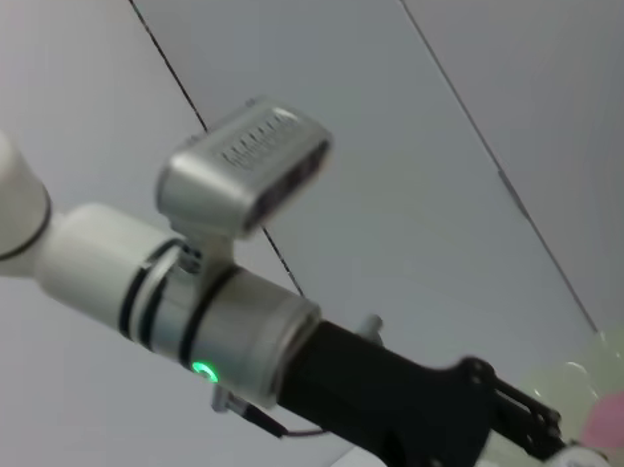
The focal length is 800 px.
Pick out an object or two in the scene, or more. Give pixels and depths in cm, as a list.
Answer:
- pink peach [620,419]: 48.0 cm

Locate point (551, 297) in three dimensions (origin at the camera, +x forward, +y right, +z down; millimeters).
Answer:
(694, 208, 56)

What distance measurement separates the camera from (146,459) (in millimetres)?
878

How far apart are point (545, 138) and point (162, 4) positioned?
0.531 meters

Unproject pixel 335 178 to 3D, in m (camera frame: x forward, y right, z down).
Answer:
(0.854, 0.025, -0.059)

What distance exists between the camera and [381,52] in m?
0.722

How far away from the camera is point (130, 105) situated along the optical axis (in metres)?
0.980

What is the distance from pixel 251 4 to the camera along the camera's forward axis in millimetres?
836

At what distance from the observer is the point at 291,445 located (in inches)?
37.50

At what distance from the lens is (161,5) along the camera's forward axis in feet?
3.175

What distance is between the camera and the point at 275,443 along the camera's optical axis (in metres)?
0.944

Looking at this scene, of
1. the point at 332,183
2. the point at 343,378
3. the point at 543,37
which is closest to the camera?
the point at 343,378

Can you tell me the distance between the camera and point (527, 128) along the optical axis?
0.637m

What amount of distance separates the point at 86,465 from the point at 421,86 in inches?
20.40

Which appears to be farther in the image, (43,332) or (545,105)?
(43,332)

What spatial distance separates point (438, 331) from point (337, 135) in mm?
228

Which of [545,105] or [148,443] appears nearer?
[545,105]

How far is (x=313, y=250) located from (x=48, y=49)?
38.9cm
